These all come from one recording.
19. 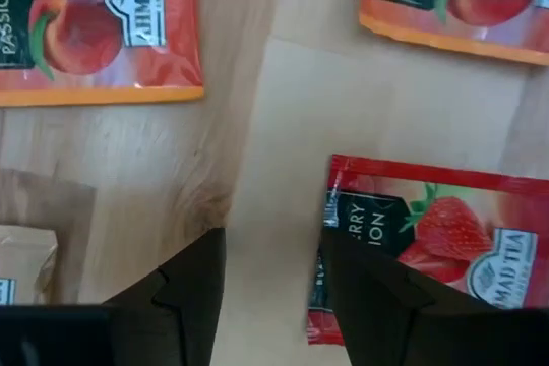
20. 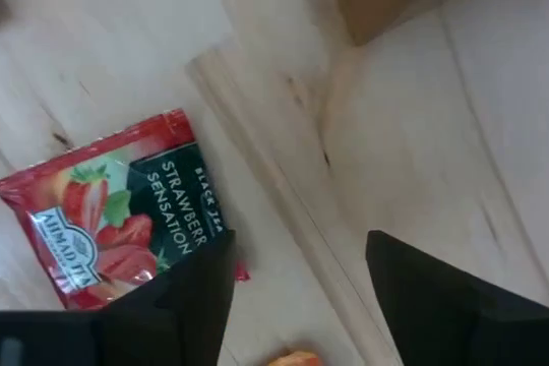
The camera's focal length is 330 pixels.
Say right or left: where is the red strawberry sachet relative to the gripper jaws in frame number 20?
left
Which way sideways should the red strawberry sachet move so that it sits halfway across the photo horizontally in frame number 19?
left
